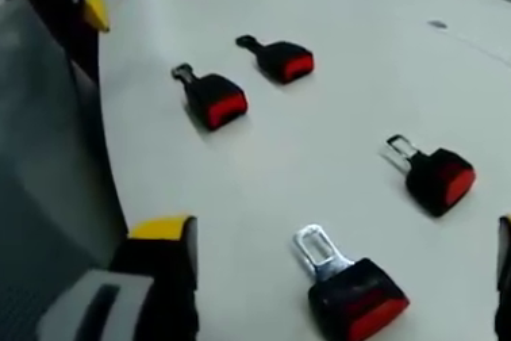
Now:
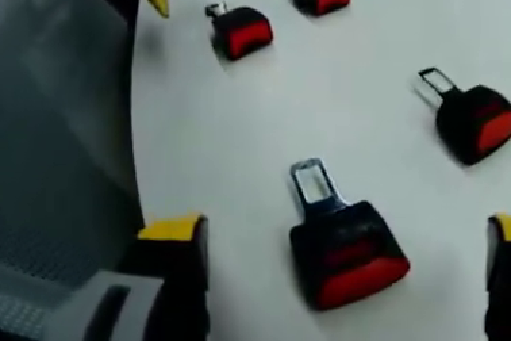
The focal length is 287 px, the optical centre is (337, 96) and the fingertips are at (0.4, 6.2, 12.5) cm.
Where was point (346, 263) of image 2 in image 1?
[362, 309]
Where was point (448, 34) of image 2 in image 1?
[405, 98]
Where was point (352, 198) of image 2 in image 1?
[353, 257]
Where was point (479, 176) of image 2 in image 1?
[448, 225]
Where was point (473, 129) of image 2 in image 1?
[441, 188]
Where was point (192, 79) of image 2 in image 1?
[175, 148]
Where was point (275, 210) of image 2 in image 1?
[286, 275]
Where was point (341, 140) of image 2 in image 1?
[329, 206]
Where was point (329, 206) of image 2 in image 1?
[334, 266]
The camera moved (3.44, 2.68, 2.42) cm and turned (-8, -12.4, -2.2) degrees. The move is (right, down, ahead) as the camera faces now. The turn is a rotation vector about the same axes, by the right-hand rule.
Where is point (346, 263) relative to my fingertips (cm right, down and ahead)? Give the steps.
In image 1: (362, 309)
Lens distortion: large, but it mostly cancels out here
Corrected for the turn = (362, 309) rotated by (8, 12.4, 2.2) degrees = (414, 261)
Disparity in x = 414 - 346 = 68 px
Pixels from centre = 414 - 337 = 77 px
Depth = (focal length * move right - pixels from centre * move ahead) / disparity = (287 * 3.44 - 77 * 2.42) / 68 = (987.28 - 186.34) / 68 = 800.94 / 68 = 11.8 cm
Right of the camera ≈ 0.4 cm
Down from the camera ≈ 7.8 cm
Offset = (right, down, depth) - fingertips = (0.4, 7.8, 11.8) - (0.4, 6.2, 12.5) = (0.0, 1.6, -0.7) cm
Between the fingers? maybe
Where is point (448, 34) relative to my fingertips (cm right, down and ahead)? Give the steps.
In image 1: (405, 98)
Lens distortion: too large to triangulate
Estimated depth ≈ 28.7 cm
Right of the camera ≈ 11.9 cm
Down from the camera ≈ -6.6 cm
Offset = (right, down, depth) - fingertips = (11.9, -6.6, 28.7) - (0.4, 6.2, 12.5) = (11.5, -12.8, 16.2) cm
Between the fingers? no
